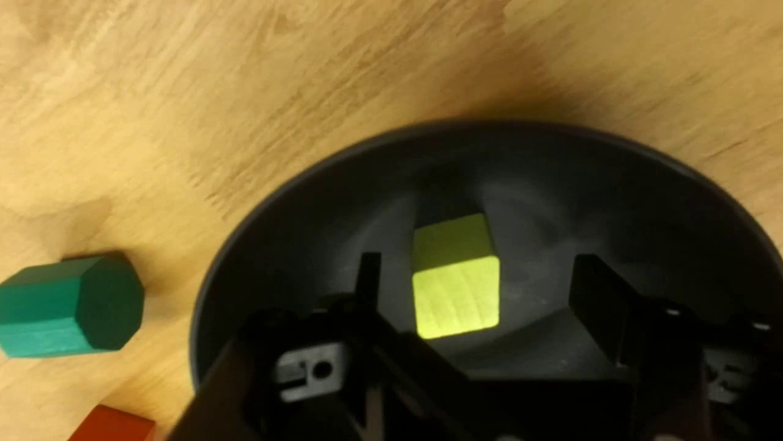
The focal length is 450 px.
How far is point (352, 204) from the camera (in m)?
0.158
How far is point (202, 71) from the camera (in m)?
0.160
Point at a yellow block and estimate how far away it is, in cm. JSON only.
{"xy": [456, 297], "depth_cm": 14.6}
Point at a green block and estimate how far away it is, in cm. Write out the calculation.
Pixel: (48, 312)
Endpoints: (66, 260), (75, 355)
Apparent size = sqrt((75 - 66)^2 + (355 - 260)^2) = 95 px
Actual size ≈ 3.9 cm
Depth = focal length * actual size / apparent size = 450 * 3.9 / 95 = 18.5 cm
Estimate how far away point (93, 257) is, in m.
0.186
